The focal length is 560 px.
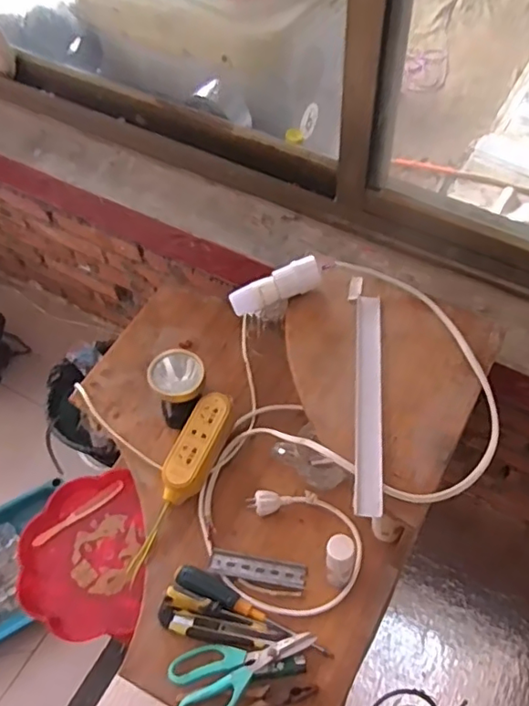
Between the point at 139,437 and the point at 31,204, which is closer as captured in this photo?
the point at 139,437

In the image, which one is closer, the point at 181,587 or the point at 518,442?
the point at 181,587

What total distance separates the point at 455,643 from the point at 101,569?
70.8 centimetres

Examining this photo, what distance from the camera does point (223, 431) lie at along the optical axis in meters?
0.802

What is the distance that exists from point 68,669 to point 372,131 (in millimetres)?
1123

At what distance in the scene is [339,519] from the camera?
75.4cm

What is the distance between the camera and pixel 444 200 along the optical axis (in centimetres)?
86.8

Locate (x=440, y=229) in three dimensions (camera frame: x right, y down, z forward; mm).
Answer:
(257, -173, 823)

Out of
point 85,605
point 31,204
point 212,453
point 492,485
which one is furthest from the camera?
point 31,204

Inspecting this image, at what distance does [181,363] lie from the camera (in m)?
0.821

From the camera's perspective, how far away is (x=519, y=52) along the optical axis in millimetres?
2422

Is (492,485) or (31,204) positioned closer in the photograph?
(492,485)

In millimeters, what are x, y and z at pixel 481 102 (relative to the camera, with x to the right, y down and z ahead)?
(853, -960, 2278)

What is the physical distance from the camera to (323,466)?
755 mm

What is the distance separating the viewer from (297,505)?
0.769 m

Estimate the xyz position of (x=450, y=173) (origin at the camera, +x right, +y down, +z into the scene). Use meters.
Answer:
(0.668, -0.628, 2.057)

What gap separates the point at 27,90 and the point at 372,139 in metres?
0.662

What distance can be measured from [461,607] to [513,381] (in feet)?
1.726

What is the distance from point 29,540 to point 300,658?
0.522 meters

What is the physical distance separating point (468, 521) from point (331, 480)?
649 mm

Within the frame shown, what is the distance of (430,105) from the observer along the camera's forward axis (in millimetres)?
2231

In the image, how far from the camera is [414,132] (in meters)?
2.156

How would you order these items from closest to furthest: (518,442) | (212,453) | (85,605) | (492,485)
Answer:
(212,453) → (85,605) → (518,442) → (492,485)
